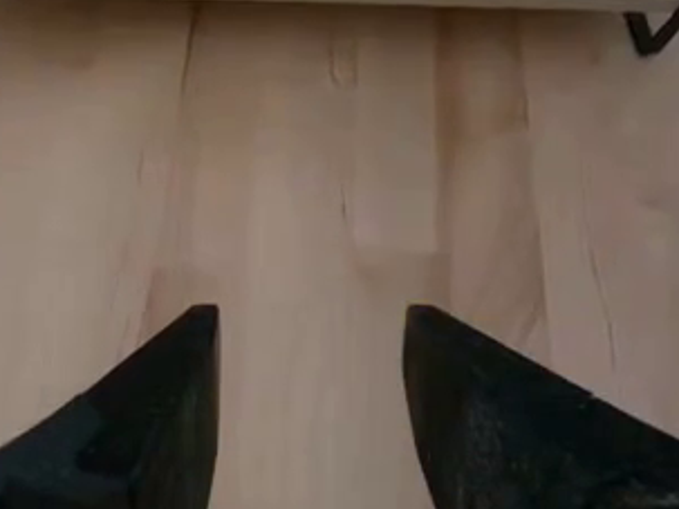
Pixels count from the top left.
[request] Measure how far pixel <128, 180> and pixel <10, 279> are from each other.
(1) 130 millimetres
(2) 73 millimetres
[reply] 2
[request] Determine whether pixel <568, 133> is positioned farther from the camera than pixel <124, 216>.
(1) No
(2) Yes
[reply] 2
[request] What's the camera's distance to pixel <402, 272>?
(1) 186 millimetres
(2) 353 millimetres
(3) 669 millimetres
(4) 98 millimetres
[reply] 2
[request] depth from camera for pixel <128, 180>
(1) 180 millimetres
(2) 347 millimetres
[reply] 2
[request] the depth at pixel <653, 72>?
(1) 194 millimetres
(2) 425 millimetres
(3) 40 millimetres
(4) 88 millimetres
[reply] 2
[request] I need to know: is pixel <10, 279> nearer the camera than pixel <175, 364> is?
(1) No
(2) Yes
[reply] 1
[request] Q: distance between pixel <568, 133> and pixel <402, 272>?
(1) 59 millimetres
(2) 126 millimetres
[reply] 2
